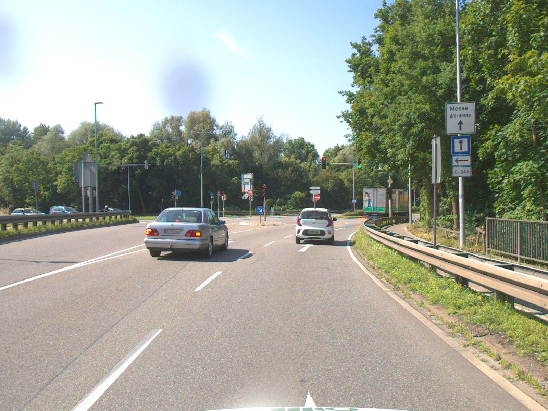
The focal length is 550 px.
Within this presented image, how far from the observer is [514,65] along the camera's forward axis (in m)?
12.7

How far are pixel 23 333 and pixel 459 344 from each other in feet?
17.1

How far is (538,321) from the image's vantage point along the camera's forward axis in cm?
692

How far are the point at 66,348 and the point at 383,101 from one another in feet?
67.6

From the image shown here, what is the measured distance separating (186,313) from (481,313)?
4.09 meters

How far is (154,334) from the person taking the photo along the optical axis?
6.74 meters

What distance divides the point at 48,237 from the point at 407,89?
16841mm

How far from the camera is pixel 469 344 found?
641cm

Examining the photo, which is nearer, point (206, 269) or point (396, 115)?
point (206, 269)

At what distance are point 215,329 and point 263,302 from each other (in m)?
2.09

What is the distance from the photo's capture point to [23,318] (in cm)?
767

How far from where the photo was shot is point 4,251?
58.6 ft

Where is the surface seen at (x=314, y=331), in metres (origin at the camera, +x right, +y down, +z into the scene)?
(0.52, 1.52, 7.01)

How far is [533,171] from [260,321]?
11.6 m

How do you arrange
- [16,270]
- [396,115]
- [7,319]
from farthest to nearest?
[396,115], [16,270], [7,319]

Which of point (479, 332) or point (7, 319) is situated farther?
point (7, 319)

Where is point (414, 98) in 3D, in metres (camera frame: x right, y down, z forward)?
(6.65, -4.84, 25.96)

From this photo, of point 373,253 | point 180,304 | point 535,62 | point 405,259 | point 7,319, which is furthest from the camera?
point 373,253

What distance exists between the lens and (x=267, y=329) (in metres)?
7.08

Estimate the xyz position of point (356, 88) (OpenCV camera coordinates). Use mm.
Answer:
(5046, -6839, 33730)

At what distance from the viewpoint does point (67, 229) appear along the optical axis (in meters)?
29.5

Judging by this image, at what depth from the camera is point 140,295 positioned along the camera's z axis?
9.66 m

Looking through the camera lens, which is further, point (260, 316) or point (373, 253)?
point (373, 253)
